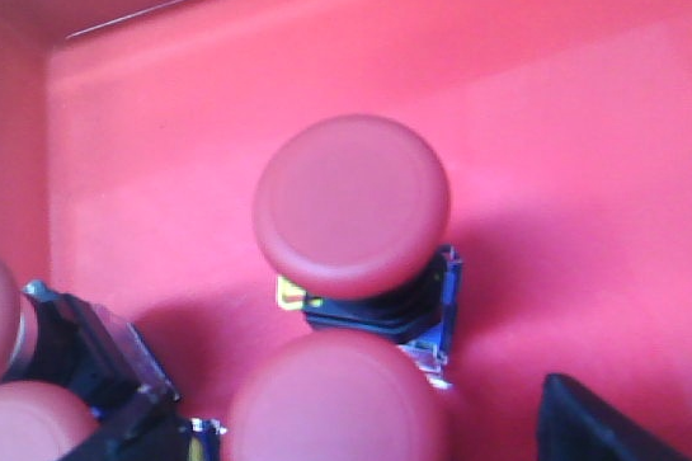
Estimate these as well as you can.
Left/right direction to push the red button located at column 351, row 202 to the red tray located at column 588, row 100: right.
Looking at the image, the red button located at column 351, row 202 is positioned relative to the red tray located at column 588, row 100 in this vertical direction: down.
Pushing the red button located at column 351, row 202 to the red tray located at column 588, row 100 moves it, in depth from the camera, farther
